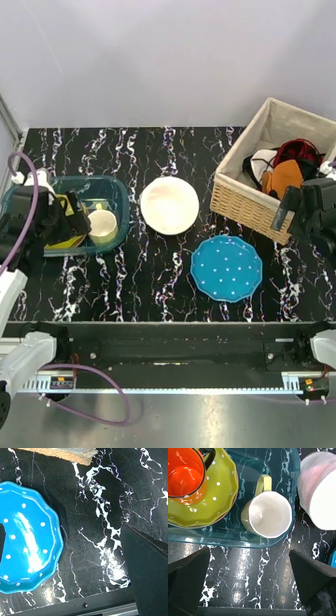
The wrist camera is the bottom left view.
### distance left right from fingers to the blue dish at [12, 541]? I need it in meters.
Left 0.090 m.

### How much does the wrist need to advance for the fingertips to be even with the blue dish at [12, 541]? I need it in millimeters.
101 mm.

